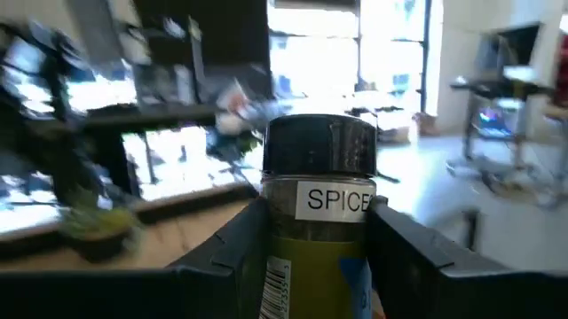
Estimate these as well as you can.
closest to lens, the spot at pixel column 134, row 124 or the dark-lidded spice jar near column 319, row 204: dark-lidded spice jar near column 319, row 204
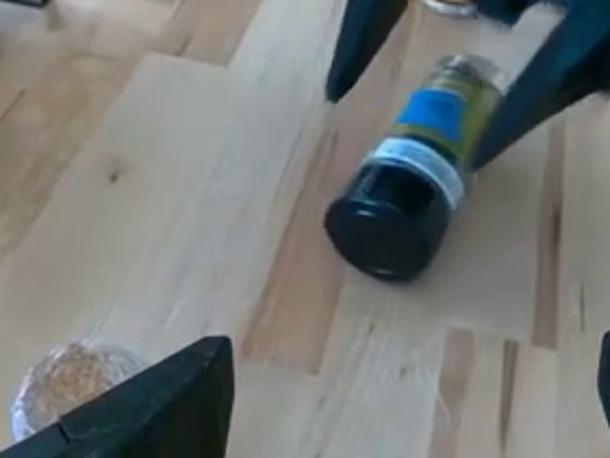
closest to lens, the spot at pixel column 27, row 202 or the dark lid near column 400, row 202: dark lid near column 400, row 202
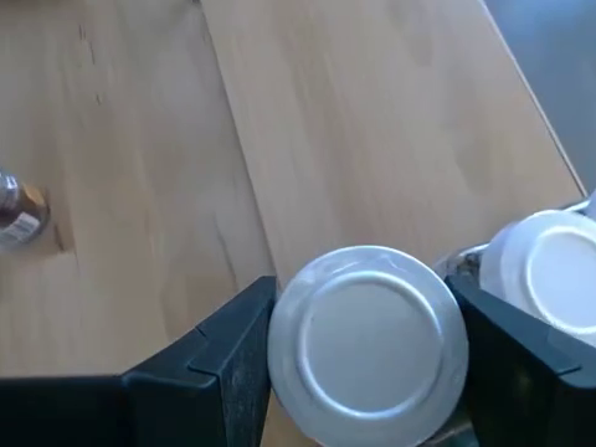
closest to lens, the spot at pixel column 76, row 205 or the silvery lid near column 368, row 335: silvery lid near column 368, row 335
